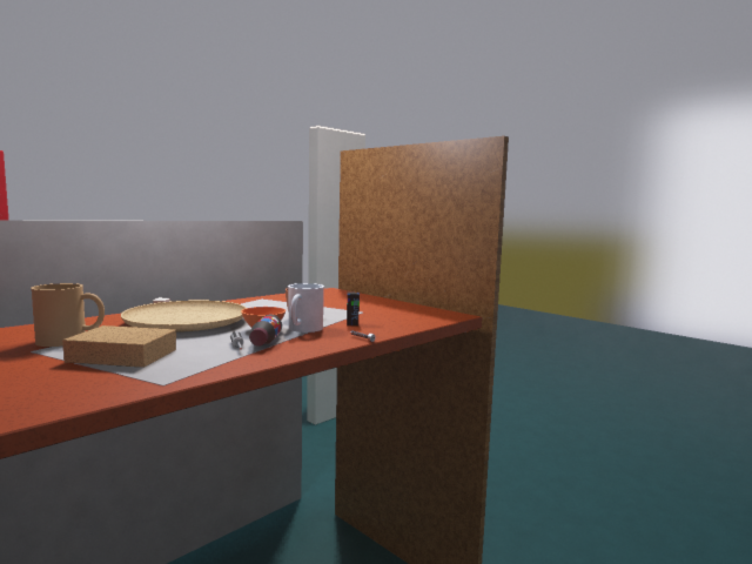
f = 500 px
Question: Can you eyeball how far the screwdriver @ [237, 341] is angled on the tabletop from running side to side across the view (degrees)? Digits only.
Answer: 69

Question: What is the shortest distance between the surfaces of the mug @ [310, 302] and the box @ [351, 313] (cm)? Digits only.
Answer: 5.3

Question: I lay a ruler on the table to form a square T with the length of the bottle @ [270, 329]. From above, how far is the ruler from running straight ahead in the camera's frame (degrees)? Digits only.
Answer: 88

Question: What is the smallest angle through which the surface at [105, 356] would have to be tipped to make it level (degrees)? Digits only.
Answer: 90

